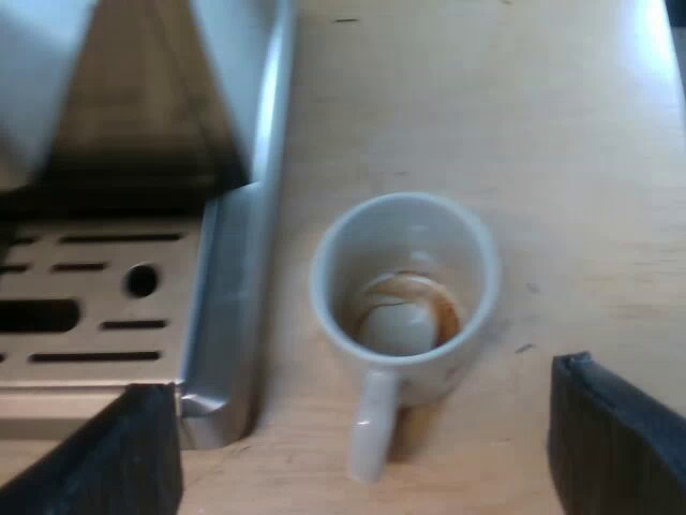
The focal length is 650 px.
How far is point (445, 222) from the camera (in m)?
0.314
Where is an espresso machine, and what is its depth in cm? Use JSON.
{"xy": [144, 107], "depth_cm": 30.8}
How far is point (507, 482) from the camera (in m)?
0.344
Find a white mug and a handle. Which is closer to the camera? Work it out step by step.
White mug: pixel (420, 240), depth ≈ 33.4 cm
Handle: pixel (372, 428), depth ≈ 27.9 cm
Compare the depths: 27.9 < 33.4
Answer: handle
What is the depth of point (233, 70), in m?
0.330
